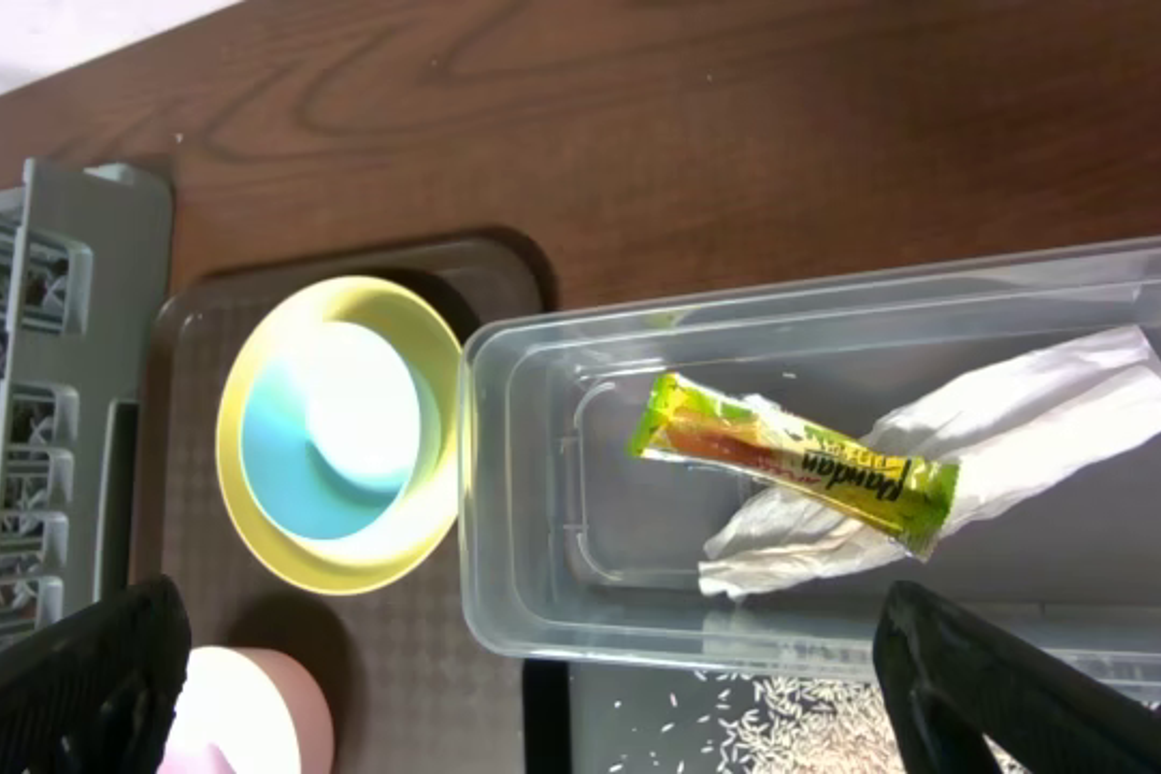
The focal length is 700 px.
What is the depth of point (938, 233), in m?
0.320
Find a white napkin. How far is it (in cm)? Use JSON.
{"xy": [1048, 411], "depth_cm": 27.4}
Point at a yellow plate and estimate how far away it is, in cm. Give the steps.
Location: (368, 302)
Opposite edges: (334, 594), (339, 278)
Size in the image = √((339 − 334)² + (594 − 278)²) = 316 px
Actual size ≈ 18.7 cm
Depth = focal length × actual size ÷ size in the image = 700 × 18.7 ÷ 316 = 41.4 cm
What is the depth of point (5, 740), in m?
0.064
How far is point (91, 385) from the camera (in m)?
0.456
